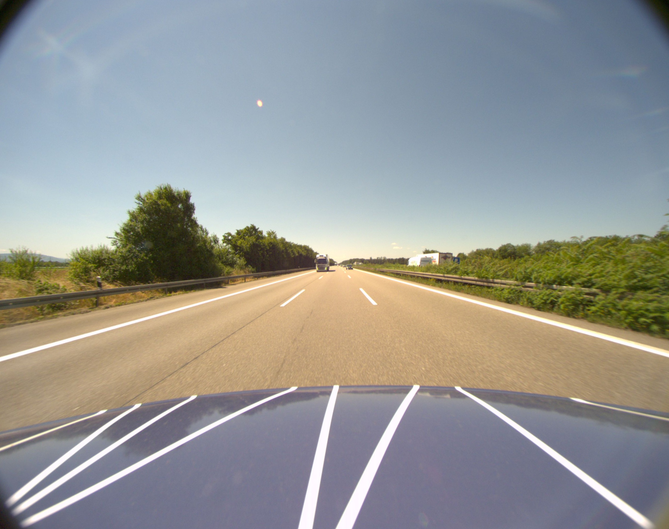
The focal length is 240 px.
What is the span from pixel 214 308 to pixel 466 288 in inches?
467

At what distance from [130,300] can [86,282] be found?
7.08 feet

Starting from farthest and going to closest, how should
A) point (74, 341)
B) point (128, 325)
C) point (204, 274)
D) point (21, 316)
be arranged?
point (204, 274)
point (21, 316)
point (128, 325)
point (74, 341)

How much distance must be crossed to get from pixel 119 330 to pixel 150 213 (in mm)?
14293

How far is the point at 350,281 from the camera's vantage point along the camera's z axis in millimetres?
21712

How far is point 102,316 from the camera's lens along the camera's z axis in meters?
8.84

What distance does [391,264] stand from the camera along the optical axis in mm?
34392

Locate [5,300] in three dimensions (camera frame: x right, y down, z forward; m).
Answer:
(-12.28, 1.33, 8.94)

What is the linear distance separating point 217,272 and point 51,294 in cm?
1407

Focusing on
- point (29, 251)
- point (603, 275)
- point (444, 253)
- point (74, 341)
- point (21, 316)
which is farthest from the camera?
point (444, 253)

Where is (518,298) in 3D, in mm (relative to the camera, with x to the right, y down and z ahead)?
(6327, 1176, 8086)

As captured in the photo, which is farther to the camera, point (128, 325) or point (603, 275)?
point (128, 325)

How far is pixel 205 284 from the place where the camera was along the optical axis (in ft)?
59.2

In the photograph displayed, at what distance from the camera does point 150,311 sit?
959 cm

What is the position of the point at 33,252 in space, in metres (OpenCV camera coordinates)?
(-15.72, -0.62, 12.53)

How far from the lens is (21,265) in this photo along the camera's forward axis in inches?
473

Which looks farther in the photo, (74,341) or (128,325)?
(128,325)

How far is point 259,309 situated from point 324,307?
2.48 meters

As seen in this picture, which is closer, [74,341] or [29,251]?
[74,341]

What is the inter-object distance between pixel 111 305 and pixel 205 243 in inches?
429

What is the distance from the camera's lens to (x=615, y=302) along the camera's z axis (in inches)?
206

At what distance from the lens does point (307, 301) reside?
11.0m

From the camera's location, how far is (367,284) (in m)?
18.4
